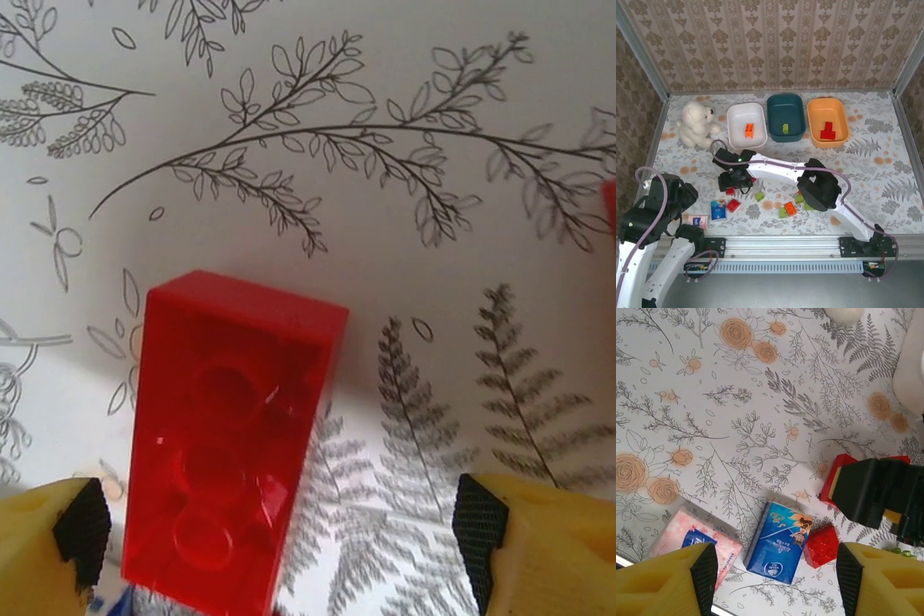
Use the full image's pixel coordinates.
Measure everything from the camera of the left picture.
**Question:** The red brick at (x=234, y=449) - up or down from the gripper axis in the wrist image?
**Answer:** up

